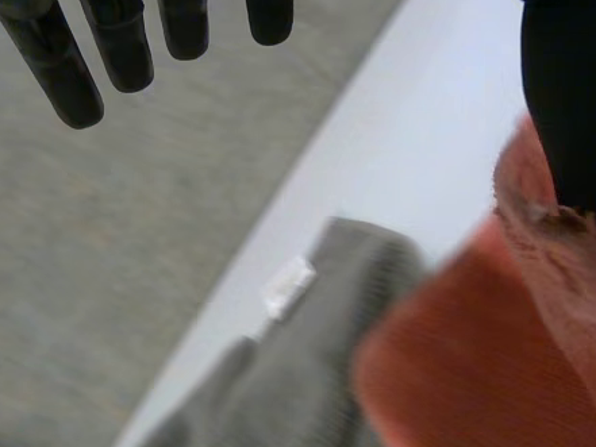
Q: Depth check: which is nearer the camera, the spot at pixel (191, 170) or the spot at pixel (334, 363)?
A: The spot at pixel (334, 363).
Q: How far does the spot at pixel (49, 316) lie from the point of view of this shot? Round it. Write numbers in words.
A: Fifty-seven centimetres.
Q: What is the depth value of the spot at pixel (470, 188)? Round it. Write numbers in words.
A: Thirty-two centimetres.
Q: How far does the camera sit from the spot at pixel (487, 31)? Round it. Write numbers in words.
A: Forty-two centimetres.
